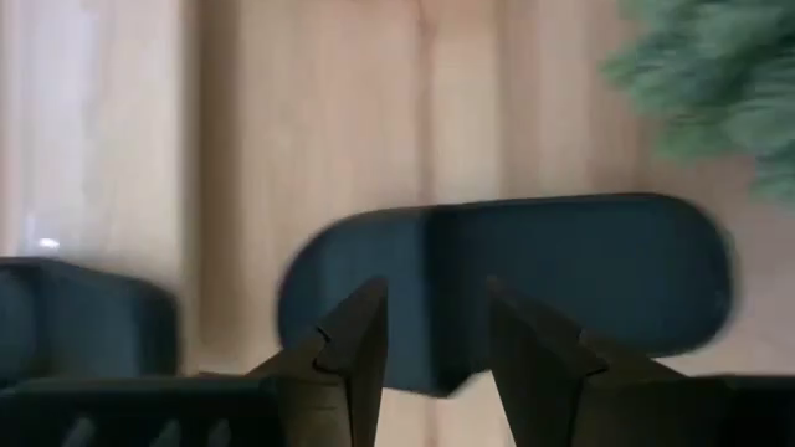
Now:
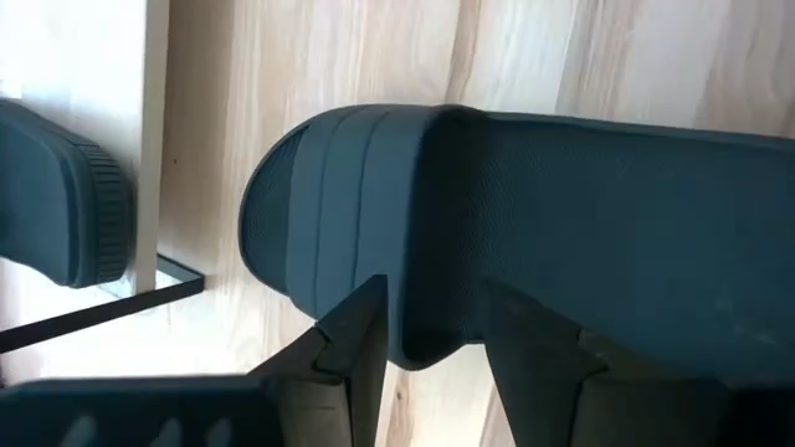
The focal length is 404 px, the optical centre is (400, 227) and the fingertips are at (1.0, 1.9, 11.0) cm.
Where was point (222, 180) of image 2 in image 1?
[247, 293]
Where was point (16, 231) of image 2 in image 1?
[66, 365]
